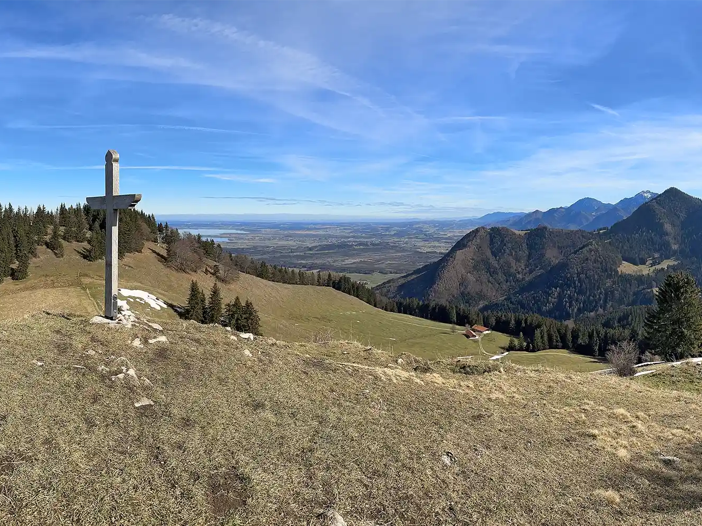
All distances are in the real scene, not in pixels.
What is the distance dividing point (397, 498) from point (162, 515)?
14.5ft

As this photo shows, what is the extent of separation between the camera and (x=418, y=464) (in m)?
10.2

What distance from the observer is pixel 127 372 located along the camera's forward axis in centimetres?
1262

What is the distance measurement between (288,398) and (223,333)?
7464mm

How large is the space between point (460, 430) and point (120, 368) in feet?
33.8

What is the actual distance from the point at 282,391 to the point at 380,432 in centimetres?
369

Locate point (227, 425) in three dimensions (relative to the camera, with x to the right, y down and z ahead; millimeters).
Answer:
(-3112, 4145, 10960)

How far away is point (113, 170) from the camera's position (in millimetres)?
17117

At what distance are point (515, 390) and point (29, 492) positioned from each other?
16.4 m

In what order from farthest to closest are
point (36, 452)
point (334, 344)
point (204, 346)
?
point (334, 344)
point (204, 346)
point (36, 452)

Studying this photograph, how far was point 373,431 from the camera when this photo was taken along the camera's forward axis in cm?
1184

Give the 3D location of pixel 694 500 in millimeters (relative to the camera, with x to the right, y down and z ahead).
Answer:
(8074, 5597, 9240)

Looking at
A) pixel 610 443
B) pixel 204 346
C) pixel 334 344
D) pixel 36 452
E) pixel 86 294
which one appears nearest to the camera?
pixel 36 452

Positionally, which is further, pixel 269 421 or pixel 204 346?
pixel 204 346

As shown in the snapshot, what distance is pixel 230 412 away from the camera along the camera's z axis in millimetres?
11659

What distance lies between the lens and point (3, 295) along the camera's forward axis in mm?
41559

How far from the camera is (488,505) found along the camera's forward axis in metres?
8.76

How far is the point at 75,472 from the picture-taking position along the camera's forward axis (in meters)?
8.11

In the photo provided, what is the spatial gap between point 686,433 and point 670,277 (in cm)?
3695

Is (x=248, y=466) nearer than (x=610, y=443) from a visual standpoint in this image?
Yes

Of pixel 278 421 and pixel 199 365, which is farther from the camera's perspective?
pixel 199 365

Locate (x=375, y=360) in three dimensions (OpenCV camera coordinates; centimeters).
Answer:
(127, 480, 2049)

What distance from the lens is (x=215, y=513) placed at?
762 cm
